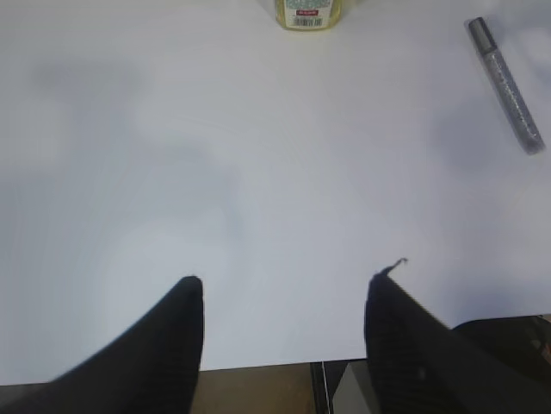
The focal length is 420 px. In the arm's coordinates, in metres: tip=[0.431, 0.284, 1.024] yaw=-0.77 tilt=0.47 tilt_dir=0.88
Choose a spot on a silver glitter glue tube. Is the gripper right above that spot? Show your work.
Silver glitter glue tube: at (505, 84)
Where the gripper would land: (291, 257)
Offset right in the picture ≈ 0.187 m
Offset up in the picture ≈ 0.153 m
Picture right, in the arm's axes = (cos(yaw), sin(yaw)) = (cos(-0.77), sin(-0.77)) = (0.718, -0.696)
Picture up, in the arm's axes = (-sin(yaw), cos(yaw)) = (0.696, 0.718)
Move = offset right × picture right + offset up × picture up = 0.187 × (0.718, -0.696) + 0.153 × (0.696, 0.718) = (0.241, -0.020) m
Goal = tip + move = (0.431, 0.284) + (0.241, -0.020) = (0.672, 0.264) m
Distance to move = √(0.241² + (-0.020)²) = 0.242 m
Lined up (within 0.02 m)? 0.242 ≥ 0.02, so no
